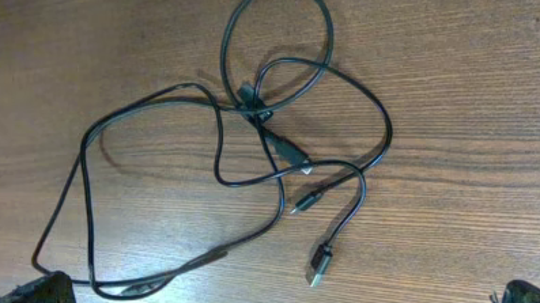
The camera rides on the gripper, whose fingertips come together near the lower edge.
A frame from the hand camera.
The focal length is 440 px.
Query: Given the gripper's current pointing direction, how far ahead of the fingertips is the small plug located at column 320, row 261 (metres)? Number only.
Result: 0.179
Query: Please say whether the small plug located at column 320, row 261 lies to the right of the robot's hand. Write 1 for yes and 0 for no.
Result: 1
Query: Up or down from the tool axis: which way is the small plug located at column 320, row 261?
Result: down
